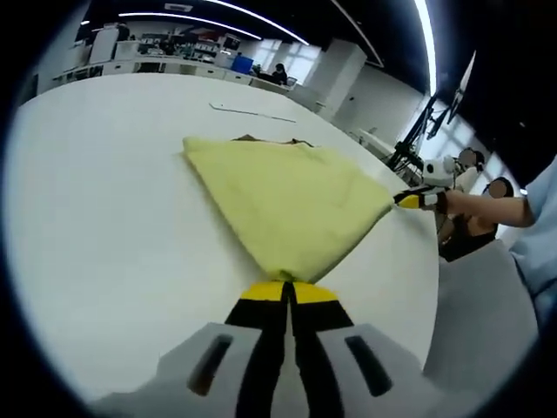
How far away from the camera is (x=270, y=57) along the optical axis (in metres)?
4.69

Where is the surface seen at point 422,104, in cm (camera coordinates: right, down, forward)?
(339.1, -250.8, 312.0)

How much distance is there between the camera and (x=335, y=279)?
156 mm

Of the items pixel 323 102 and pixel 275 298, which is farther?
pixel 323 102

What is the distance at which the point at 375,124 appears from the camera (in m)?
3.99

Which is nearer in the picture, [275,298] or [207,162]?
[275,298]

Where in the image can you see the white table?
(104,199)

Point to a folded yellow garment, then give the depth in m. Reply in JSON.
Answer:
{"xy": [287, 196], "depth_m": 0.205}

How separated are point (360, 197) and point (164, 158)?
0.990ft

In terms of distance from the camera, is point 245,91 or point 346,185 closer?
point 346,185

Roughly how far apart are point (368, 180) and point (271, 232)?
0.32 metres

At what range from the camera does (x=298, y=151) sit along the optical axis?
321mm

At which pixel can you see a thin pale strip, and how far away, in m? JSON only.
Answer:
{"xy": [261, 115], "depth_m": 0.448}

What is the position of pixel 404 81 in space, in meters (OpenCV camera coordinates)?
(3.097, -3.267, 3.254)

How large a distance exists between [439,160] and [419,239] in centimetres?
19.6

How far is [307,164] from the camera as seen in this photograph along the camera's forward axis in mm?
296

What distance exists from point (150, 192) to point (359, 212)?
262 mm

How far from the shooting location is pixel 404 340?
0.414 feet

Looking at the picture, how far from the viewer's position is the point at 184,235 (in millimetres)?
127

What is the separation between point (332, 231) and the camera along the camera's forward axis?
7.55 inches
